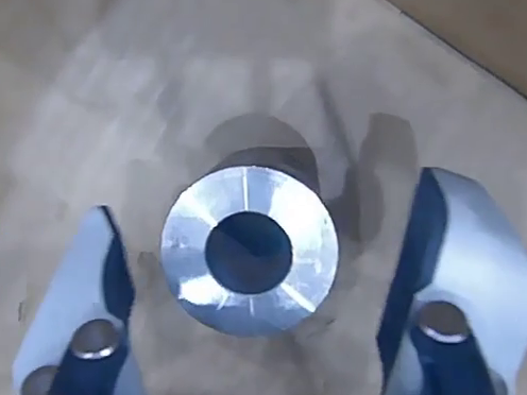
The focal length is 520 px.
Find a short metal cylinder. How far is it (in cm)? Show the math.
Position in the image: (249, 240)
Endpoints: (217, 168), (281, 330)
Size in pixels = √((281 − 217)² + (330 − 168)²) = 174 px
True size ≈ 3.9 cm
Distance = focal length × true size / size in pixels = 520 × 3.9 / 174 = 11.7 cm
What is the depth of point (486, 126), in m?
0.156
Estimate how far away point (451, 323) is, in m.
0.082
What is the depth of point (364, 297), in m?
0.166
